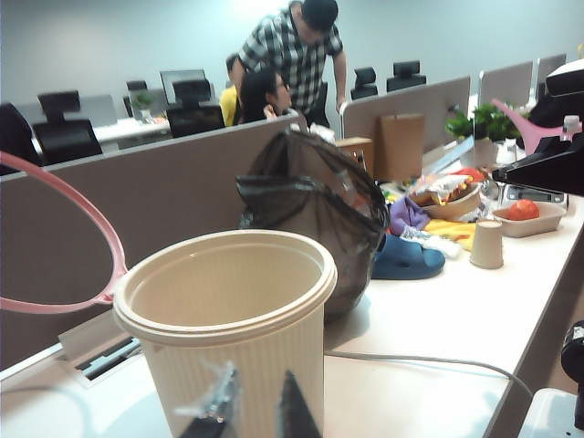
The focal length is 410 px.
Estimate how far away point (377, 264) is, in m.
0.957
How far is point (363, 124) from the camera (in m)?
1.478
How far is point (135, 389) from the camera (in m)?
0.683
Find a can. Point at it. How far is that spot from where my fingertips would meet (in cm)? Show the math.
Where the fingertips would meet: at (259, 386), depth ≈ 9.5 cm
Can: at (182, 364), depth ≈ 40.0 cm
Ahead = object depth − fingertip depth = 40.0 − 9.5 = 30.5 cm
Right of the fingertips ≈ -10.3 cm
Down from the fingertips ≈ 10.1 cm
Distance = √(ahead² + right² + down²) = √(30.5² + (-10.3)² + 10.1²) = 33.7 cm
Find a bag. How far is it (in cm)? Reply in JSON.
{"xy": [310, 210], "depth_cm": 62.3}
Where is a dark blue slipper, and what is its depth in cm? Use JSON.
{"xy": [408, 258], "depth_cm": 94.7}
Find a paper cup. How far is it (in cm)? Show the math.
Pixel: (486, 245)
Edge pixels: (486, 219), (486, 268)
Size in pixels = 268 − 219 = 49 px
True size ≈ 11.3 cm
Distance = focal length × true size / size in pixels = 410 × 11.3 / 49 = 94.6 cm
